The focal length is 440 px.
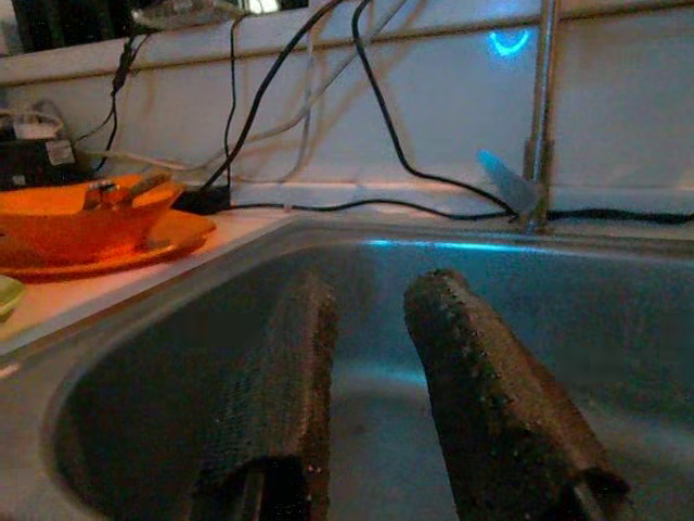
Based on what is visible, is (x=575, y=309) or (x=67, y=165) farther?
(x=67, y=165)

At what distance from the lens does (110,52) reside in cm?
61.5

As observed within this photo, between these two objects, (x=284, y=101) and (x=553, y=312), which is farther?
(x=284, y=101)

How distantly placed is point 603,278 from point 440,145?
0.712ft

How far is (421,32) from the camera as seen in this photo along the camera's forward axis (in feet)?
1.455

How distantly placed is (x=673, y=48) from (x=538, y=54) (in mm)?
119

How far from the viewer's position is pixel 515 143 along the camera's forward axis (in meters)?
0.450

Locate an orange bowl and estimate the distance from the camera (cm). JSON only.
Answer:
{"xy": [87, 217], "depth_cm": 36.5}

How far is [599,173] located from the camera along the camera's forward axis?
440mm

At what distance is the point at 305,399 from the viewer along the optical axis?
0.062 m

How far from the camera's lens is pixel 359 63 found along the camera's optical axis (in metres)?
0.493

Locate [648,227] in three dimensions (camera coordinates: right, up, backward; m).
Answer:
(0.298, 0.027, -0.417)

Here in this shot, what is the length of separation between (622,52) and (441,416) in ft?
1.486

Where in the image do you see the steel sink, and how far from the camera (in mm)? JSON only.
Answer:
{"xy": [651, 326], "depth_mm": 360}

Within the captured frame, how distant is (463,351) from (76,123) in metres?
0.832

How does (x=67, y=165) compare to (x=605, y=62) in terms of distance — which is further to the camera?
(x=67, y=165)

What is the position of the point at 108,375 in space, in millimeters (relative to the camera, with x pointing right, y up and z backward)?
(-145, -73, -263)

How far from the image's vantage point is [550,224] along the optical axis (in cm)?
43.7

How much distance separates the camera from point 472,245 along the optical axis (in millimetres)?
418
